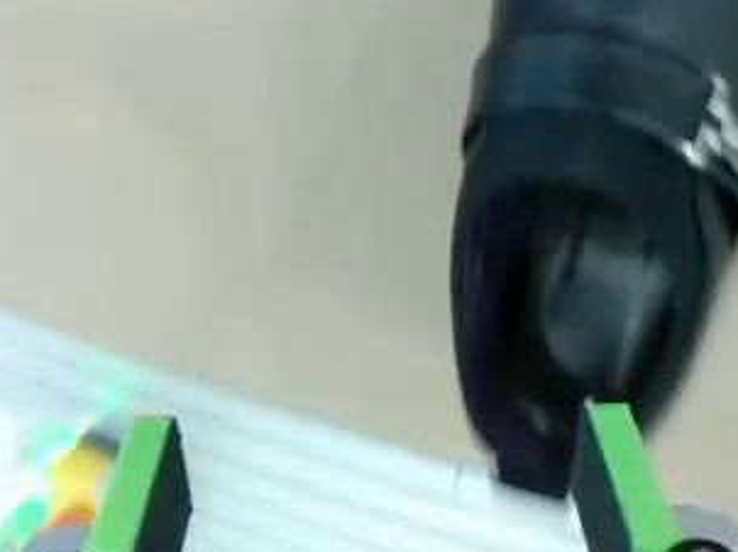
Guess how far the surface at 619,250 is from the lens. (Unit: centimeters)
The depth is 21.1 centimeters.
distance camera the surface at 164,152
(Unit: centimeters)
36.7 centimeters.
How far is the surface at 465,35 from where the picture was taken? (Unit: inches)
Roughly 11.7 inches from the viewpoint.
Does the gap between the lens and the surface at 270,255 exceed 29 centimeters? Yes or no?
yes
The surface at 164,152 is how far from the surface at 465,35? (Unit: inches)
Approximately 5.6 inches.
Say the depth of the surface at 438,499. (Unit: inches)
It's about 22.3 inches away.
